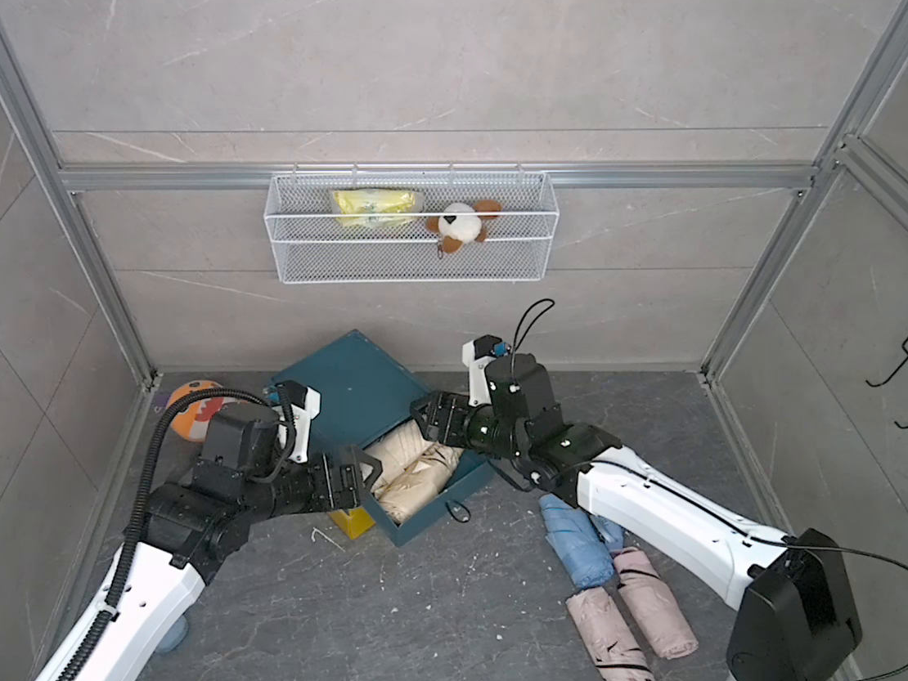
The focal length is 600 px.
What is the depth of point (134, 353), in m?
1.200
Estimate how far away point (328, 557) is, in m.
0.963
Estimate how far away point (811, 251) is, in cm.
100.2
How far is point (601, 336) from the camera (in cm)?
121.7
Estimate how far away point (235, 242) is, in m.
1.043
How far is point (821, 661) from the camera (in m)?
0.474
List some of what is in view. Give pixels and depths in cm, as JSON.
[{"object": "teal and yellow drawer box", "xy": [363, 391], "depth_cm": 89.4}, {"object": "yellow package in basket", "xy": [353, 206], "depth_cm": 85.4}, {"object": "brown white plush dog", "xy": [460, 223], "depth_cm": 87.0}]
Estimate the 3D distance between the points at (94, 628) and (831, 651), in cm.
57.3
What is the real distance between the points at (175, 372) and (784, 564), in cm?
111.1
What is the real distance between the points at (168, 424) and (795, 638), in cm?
55.3
